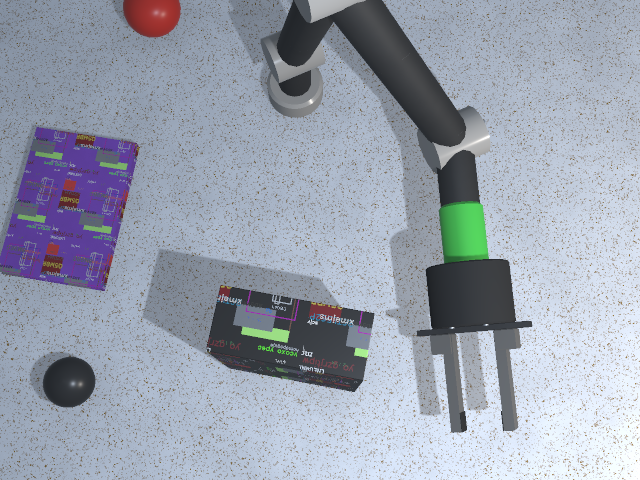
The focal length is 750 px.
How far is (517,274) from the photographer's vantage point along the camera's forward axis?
91.5cm

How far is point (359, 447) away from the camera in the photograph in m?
0.864

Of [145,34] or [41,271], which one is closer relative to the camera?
[41,271]

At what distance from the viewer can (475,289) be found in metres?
0.728

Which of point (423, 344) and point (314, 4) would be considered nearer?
point (314, 4)

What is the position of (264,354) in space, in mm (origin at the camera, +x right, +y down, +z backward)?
(-52, 107, -703)

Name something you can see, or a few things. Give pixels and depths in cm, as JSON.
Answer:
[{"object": "book", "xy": [69, 209], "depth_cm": 91.9}]

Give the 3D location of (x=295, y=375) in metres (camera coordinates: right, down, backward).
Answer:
(-0.026, 0.142, -0.794)

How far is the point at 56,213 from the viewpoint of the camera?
0.917m

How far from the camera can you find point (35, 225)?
914 millimetres

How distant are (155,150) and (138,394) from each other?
30.3 centimetres

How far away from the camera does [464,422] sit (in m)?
0.759

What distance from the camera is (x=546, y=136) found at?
3.149 feet

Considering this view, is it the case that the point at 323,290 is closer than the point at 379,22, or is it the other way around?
the point at 379,22

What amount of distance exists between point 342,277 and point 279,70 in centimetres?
25.6

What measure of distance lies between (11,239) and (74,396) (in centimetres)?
21.4

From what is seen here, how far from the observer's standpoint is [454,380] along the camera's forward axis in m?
0.756

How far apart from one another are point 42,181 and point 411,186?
456 millimetres
